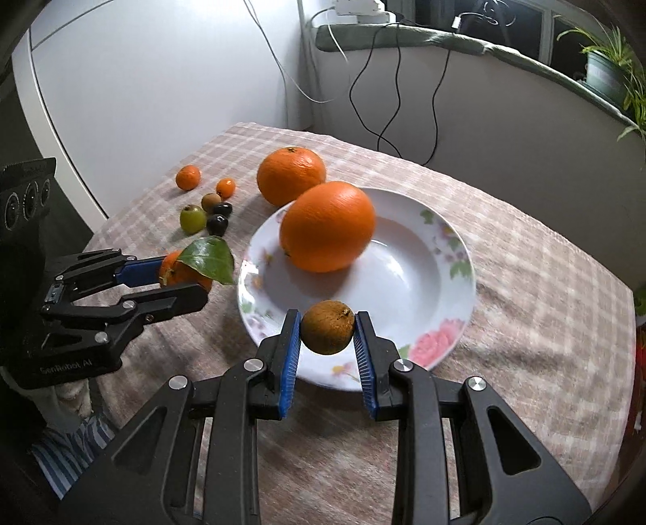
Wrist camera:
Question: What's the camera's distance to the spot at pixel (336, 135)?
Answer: 678 millimetres.

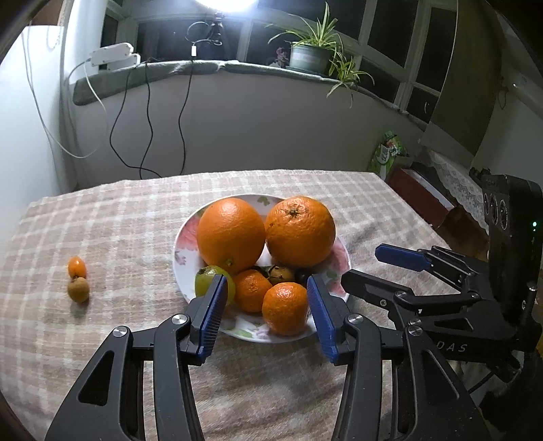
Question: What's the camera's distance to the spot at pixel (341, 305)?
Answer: 89 millimetres.

